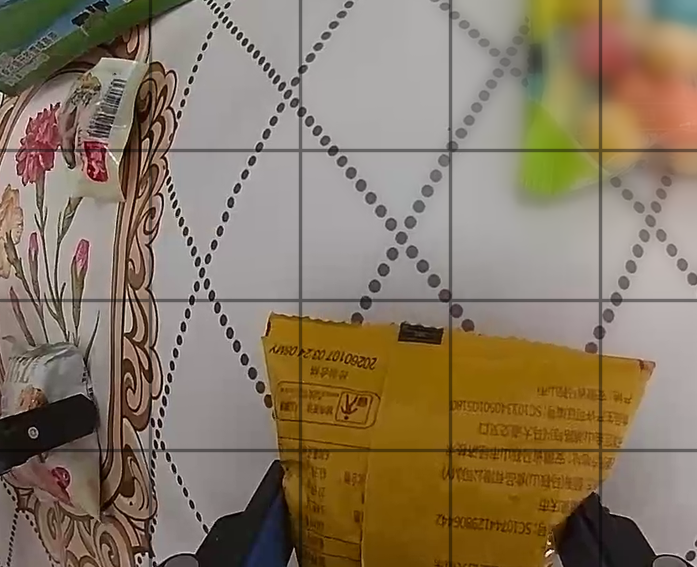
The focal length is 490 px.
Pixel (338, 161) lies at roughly 5.6 in from the camera.
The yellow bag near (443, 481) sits 3.2 in from the camera.
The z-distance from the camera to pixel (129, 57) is 7.9 in.
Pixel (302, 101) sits 5.9 in from the camera.
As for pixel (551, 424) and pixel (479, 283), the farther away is pixel (479, 283).
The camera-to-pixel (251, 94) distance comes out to 6.4 in.
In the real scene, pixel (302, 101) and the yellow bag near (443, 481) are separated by 4.8 in, point to point.
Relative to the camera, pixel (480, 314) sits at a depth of 4.8 in.
